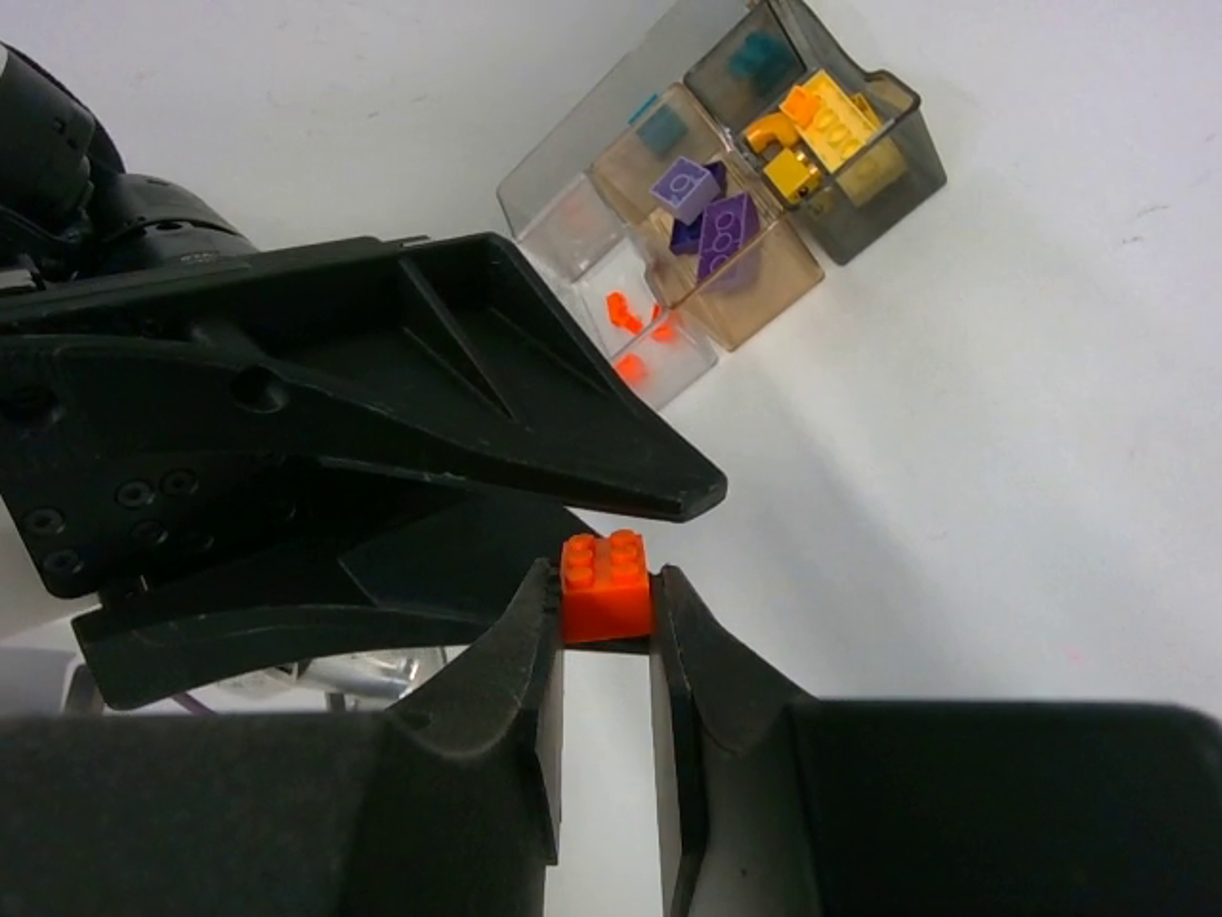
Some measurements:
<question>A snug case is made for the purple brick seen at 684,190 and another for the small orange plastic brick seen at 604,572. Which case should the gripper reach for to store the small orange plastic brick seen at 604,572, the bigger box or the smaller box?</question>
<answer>the smaller box</answer>
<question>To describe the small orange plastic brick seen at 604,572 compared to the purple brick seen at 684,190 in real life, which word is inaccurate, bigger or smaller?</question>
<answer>bigger</answer>
